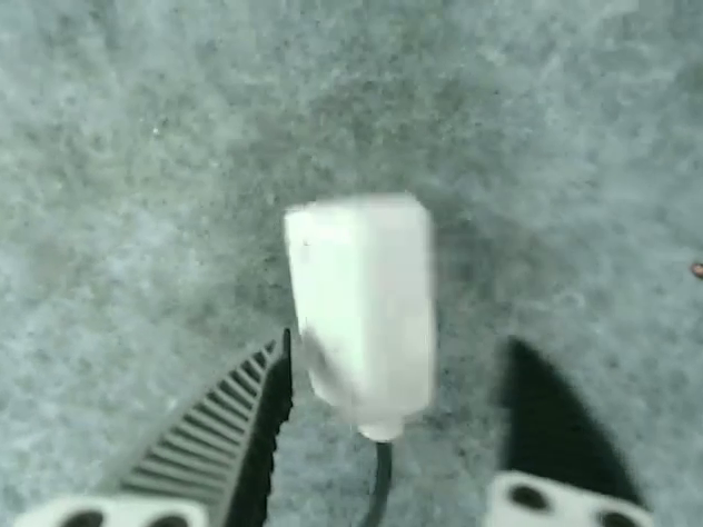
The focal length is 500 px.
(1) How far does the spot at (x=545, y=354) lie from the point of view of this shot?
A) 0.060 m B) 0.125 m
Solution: B
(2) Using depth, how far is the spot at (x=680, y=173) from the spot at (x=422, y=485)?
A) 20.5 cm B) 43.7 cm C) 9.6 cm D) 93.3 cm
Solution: C
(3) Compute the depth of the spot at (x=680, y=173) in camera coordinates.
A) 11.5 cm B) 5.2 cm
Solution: A
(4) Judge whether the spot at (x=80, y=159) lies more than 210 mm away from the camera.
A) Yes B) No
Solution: B
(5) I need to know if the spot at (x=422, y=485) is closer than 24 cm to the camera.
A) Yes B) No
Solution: A
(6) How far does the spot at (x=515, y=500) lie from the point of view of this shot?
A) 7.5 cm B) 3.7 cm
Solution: A
